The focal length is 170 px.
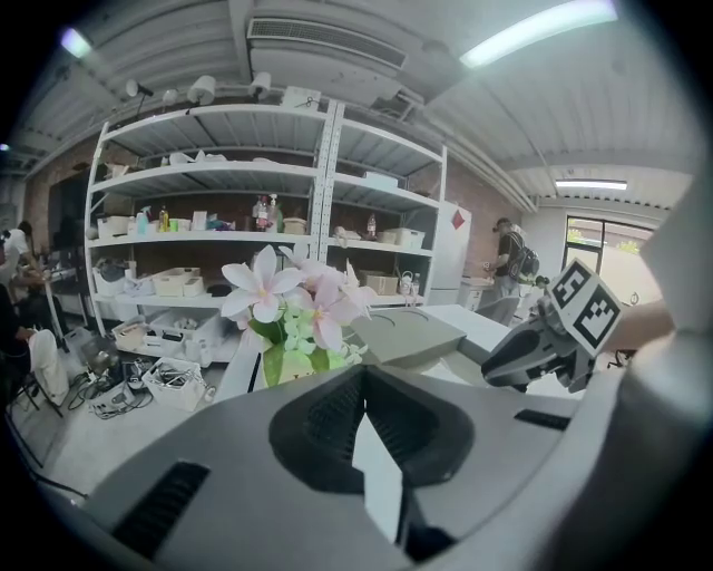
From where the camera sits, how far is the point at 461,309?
66.7 centimetres

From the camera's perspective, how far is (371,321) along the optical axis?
365mm

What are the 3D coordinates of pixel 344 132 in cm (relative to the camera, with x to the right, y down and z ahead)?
(-10.3, -113.1, 98.6)

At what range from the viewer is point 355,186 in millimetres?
1073

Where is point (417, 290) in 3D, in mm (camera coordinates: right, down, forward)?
(526, 46, 1470)

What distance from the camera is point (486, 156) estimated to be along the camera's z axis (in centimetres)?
167.4

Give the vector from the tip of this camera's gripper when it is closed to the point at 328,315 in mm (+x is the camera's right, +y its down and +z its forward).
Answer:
(-38, -25, 50)

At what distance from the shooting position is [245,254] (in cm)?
138.0

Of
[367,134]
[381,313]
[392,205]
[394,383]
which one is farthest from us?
[392,205]

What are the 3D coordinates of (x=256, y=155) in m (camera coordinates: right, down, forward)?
(-0.955, -1.217, 1.201)

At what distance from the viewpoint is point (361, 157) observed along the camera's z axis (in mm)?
1400

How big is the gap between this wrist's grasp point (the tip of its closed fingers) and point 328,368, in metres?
0.06

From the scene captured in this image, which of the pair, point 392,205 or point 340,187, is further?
point 392,205

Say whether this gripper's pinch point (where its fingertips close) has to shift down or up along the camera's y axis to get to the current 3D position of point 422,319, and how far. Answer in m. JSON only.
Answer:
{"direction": "down", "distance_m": 0.033}

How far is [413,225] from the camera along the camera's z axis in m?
1.63

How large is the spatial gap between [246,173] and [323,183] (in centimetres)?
51.0

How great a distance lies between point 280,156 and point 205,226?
0.99 meters

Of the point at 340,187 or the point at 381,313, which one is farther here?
the point at 340,187

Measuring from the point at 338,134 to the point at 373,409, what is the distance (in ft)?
4.39

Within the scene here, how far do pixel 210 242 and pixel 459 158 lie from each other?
3.21 meters

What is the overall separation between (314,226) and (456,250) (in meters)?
1.37

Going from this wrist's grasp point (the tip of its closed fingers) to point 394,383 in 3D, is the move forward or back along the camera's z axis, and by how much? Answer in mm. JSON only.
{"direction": "back", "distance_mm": 28}

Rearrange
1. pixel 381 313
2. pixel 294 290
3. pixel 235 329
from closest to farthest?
pixel 294 290
pixel 381 313
pixel 235 329

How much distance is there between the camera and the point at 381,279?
1341 mm

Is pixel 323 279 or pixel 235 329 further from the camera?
pixel 235 329

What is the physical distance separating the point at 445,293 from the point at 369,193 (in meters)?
1.22

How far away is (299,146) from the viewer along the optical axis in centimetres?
122.1
